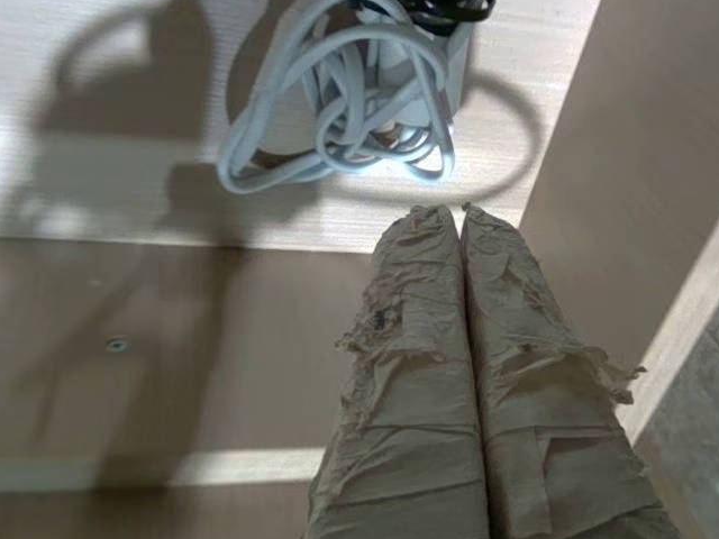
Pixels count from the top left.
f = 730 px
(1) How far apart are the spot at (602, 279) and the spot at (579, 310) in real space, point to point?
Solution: 2.3 cm
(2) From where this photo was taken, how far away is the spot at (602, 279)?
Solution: 29.7 cm
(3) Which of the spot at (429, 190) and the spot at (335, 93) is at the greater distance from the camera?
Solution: the spot at (429, 190)
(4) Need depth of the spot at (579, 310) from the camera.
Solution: 31.4 cm
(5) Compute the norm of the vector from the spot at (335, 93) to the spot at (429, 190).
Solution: 8.3 cm
